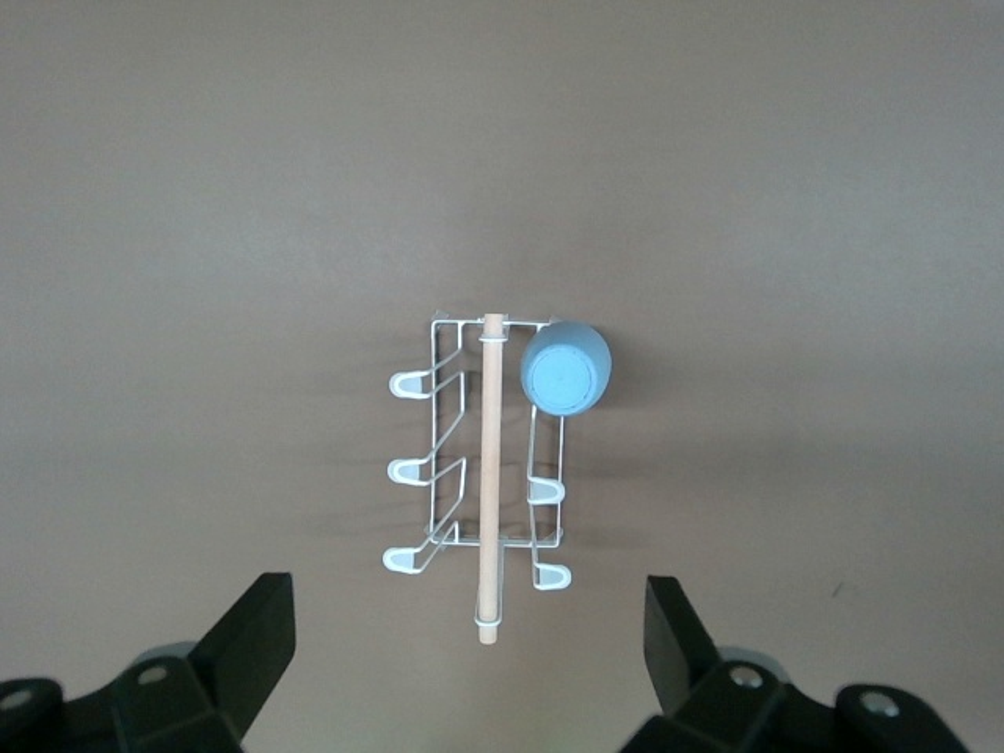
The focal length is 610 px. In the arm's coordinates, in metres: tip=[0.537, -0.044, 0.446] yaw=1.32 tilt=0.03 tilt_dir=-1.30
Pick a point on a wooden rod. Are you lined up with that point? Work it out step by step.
Wooden rod: pixel (493, 320)
Spot straight below the gripper: (509, 398)
Error right in the image ≈ -0.006 m
Error up in the image ≈ 0.079 m
Image right, in the arm's axes = (cos(yaw), sin(yaw)) = (cos(1.32), sin(1.32)) = (0.248, 0.969)
Image up, in the arm's axes = (-sin(yaw), cos(yaw)) = (-0.969, 0.248)
Move = error right × image right + error up × image up = -0.006 × (0.248, 0.969) + 0.079 × (-0.969, 0.248) = (-0.078, 0.014) m
Goal = tip + move = (0.537, -0.044) + (-0.078, 0.014) = (0.459, -0.030) m
Length of the move = √((-0.078)² + 0.014²) = 0.079 m
Lined up (within 0.02 m)? 0.079 ≥ 0.02, so no
